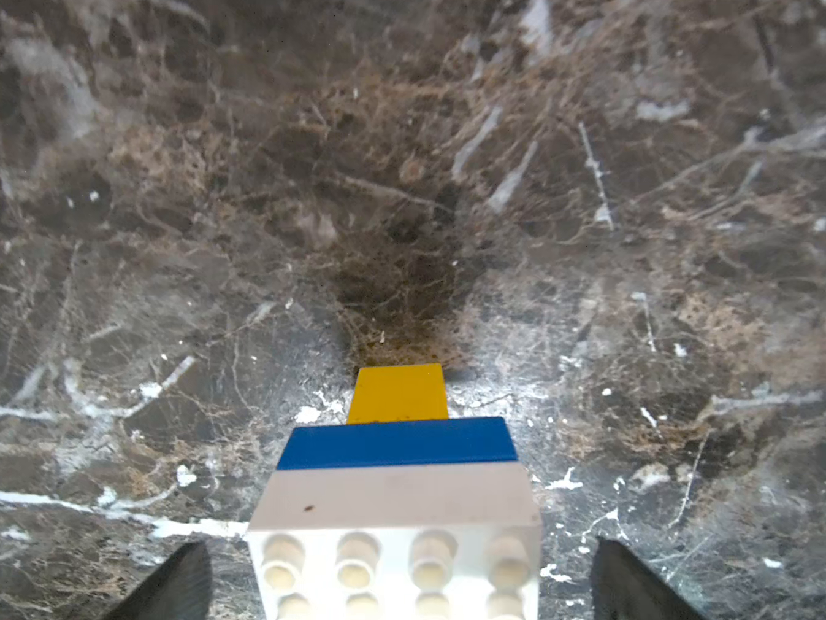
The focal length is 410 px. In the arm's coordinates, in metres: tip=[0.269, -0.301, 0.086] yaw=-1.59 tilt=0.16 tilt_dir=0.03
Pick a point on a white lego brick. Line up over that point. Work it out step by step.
White lego brick: at (349, 524)
Going straight down, the gripper lands at: (400, 568)
Offset right in the image ≈ -0.011 m
Offset up in the image ≈ 0.014 m
Image right, in the arm's axes = (cos(yaw), sin(yaw)) = (cos(-1.59), sin(-1.59)) = (-0.019, -1.000)
Image up, in the arm's axes = (-sin(yaw), cos(yaw)) = (1.000, -0.019)
Move = offset right · image right + offset up · image up = -0.011 · (-0.019, -1.000) + 0.014 · (1.000, -0.019) = (0.014, 0.011) m
Goal = tip + move = (0.269, -0.301) + (0.014, 0.011) = (0.283, -0.290) m
Length of the move = √(0.014² + 0.011²) = 0.018 m
Lined up already (within 0.02 m)? 0.018 < 0.02, so yes
